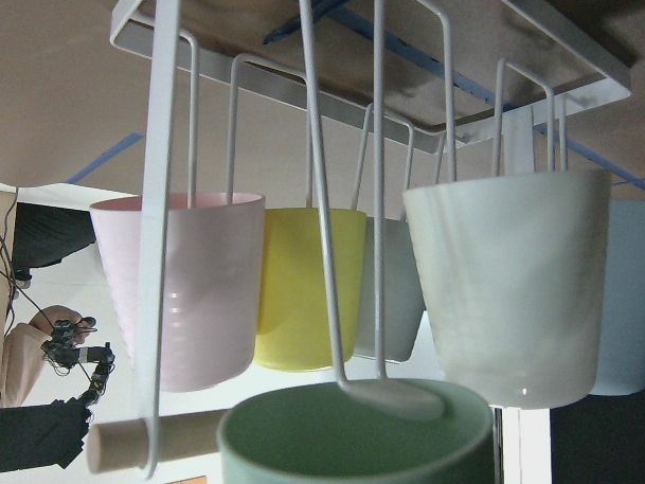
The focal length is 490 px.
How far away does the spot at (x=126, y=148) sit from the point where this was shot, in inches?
15.8 in

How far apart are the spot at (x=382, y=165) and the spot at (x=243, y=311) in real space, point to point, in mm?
91 mm

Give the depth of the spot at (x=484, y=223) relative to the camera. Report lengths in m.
0.163 m

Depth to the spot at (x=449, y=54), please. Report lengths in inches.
8.0 in

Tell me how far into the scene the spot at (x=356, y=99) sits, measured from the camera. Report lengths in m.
0.302 m

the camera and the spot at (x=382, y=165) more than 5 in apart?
yes

